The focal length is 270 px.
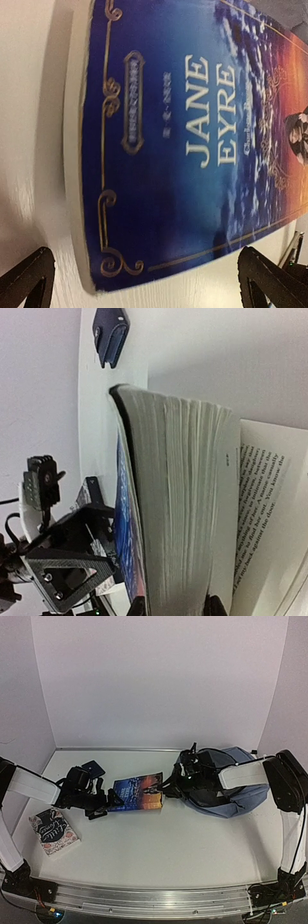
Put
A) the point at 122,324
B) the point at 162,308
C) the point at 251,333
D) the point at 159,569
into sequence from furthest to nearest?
1. the point at 122,324
2. the point at 162,308
3. the point at 251,333
4. the point at 159,569

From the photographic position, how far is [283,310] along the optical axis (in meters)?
0.119

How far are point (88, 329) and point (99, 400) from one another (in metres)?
0.181

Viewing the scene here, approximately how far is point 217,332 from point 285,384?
0.231 feet

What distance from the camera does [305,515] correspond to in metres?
0.116

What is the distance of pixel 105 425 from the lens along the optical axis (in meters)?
0.420

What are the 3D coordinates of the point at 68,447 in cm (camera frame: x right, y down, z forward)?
(-20.9, -3.6, 64.2)

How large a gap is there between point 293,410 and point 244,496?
56 millimetres

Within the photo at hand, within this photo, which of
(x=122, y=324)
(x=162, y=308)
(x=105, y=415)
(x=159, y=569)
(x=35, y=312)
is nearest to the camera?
(x=159, y=569)

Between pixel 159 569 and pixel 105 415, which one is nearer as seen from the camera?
pixel 159 569

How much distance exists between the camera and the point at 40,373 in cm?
57.9

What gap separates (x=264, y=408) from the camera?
0.143m

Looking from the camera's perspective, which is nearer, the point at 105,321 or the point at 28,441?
the point at 105,321

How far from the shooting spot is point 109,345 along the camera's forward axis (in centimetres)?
32.7

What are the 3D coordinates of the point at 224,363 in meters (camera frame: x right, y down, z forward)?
(0.046, -0.066, 0.169)

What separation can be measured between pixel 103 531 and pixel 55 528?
6.2 centimetres

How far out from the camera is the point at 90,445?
1.688 ft

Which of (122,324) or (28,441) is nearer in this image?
(122,324)

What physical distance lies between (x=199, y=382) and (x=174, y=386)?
3.7 cm

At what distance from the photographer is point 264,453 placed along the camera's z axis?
13.8 centimetres

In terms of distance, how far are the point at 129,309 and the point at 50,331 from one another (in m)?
0.362

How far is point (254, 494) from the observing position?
0.143 m

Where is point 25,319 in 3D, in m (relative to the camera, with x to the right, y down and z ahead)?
(-0.310, -0.333, 0.536)
